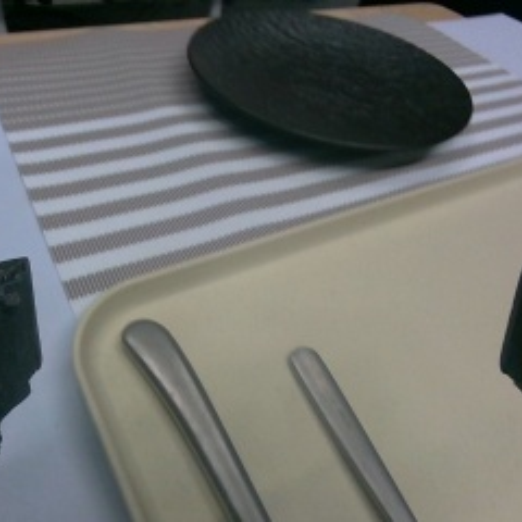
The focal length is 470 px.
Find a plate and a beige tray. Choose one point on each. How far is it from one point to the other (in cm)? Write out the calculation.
Plate: pixel (320, 77), depth ≈ 36.4 cm
Beige tray: pixel (381, 288), depth ≈ 22.8 cm
Gap in the image plane ≈ 15.6 cm
Depth gap = 36.4 − 22.8 = 13.6 cm
Straight-line distance = √(gap in the image plane² + depth gap²) = √(15.6² + 13.6²) = 20.7 cm
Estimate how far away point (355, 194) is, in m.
0.28
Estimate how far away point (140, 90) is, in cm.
33.1
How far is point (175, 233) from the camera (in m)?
0.24
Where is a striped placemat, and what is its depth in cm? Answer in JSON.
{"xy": [159, 188], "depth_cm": 26.2}
